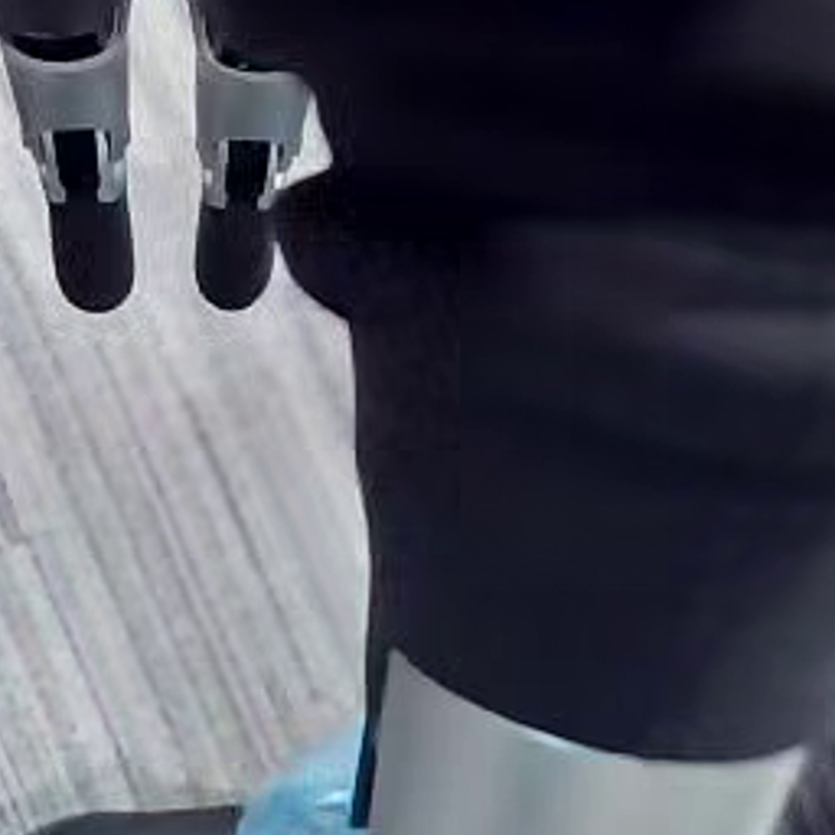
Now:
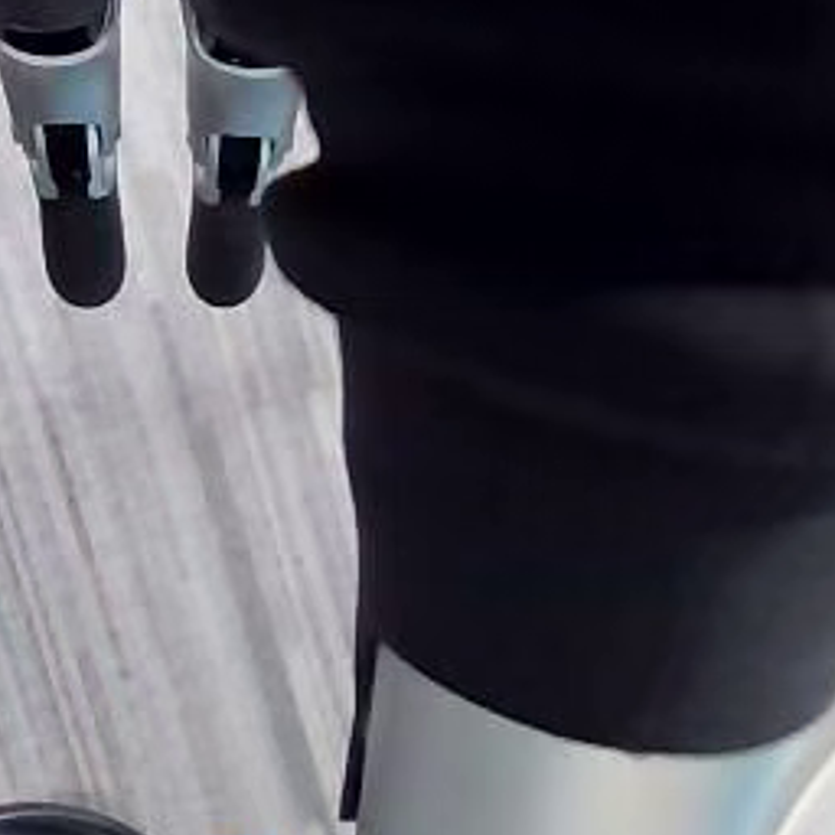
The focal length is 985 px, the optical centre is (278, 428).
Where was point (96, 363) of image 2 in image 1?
[235, 355]
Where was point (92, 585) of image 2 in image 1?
[266, 595]
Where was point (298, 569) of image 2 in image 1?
hidden
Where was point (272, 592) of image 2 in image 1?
hidden
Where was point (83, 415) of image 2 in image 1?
[229, 408]
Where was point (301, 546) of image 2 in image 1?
hidden
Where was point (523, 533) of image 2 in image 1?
on the gripper
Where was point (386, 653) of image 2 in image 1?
on the gripper
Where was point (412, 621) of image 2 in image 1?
on the gripper
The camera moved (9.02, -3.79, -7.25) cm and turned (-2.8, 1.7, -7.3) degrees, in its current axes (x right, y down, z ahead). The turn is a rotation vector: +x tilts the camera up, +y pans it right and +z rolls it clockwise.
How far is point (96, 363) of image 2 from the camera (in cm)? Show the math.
In image 1: (235, 355)
Lens distortion: small
With the camera's turn undone = (235, 355) rotated by (2.8, -1.7, 7.3) degrees = (218, 300)
Shift in x = 218 - 96 = 122 px
Pixels from centre = 218 - 278 = -60 px
Depth = (focal length * move right - pixels from centre * move ahead) / shift = (985 * 9.02 - (-60) * (-7.25)) / 122 = (8884.7 - 435) / 122 = 8449.7 / 122 = 69.3 cm
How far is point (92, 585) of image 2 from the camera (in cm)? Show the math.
In image 1: (266, 595)
Lens distortion: small
With the camera's turn undone = (266, 595) rotated by (2.8, -1.7, 7.3) degrees = (219, 541)
Shift in x = 219 - 92 = 127 px
Pixels from centre = 219 - 278 = -59 px
Depth = (focal length * move right - pixels from centre * move ahead) / shift = (985 * 9.02 - (-59) * (-7.25)) / 127 = (8884.7 - 427.75) / 127 = 8456.95 / 127 = 66.6 cm
